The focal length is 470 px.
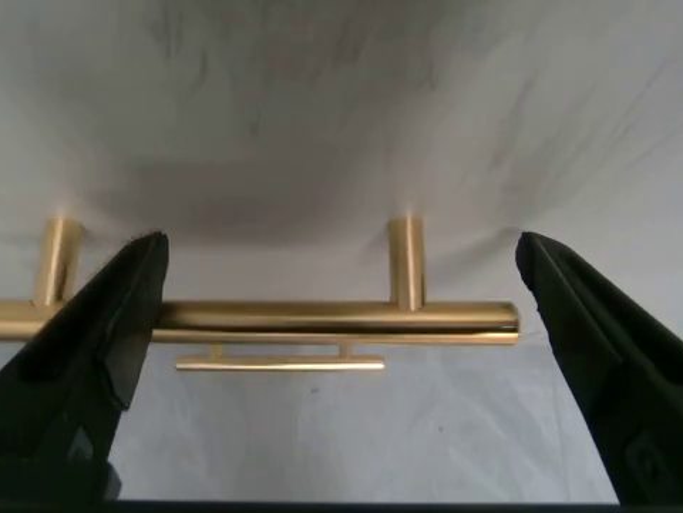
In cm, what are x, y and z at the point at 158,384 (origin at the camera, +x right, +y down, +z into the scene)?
(-21.2, 14.7, 52.6)

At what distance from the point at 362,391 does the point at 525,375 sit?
196 mm

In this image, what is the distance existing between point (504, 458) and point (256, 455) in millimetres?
280

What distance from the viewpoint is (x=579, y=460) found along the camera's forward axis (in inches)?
21.56

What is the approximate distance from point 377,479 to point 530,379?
214 mm

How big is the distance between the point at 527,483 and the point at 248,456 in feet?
1.029

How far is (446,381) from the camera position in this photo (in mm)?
558

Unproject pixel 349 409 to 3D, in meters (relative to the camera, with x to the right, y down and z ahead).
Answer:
(0.008, 0.176, 0.539)

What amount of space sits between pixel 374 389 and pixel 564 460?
0.228 meters

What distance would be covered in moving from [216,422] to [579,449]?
1.367ft

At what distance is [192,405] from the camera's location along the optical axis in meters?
0.524

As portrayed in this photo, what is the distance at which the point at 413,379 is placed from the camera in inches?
21.86

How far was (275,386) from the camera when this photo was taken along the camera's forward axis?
21.20 inches

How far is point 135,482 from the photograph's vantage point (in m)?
0.494

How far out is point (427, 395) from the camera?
0.552 metres

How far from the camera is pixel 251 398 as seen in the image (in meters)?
0.532

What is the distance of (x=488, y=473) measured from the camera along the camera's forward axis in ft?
1.752

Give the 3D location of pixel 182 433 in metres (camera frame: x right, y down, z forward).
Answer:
(-0.179, 0.199, 0.513)
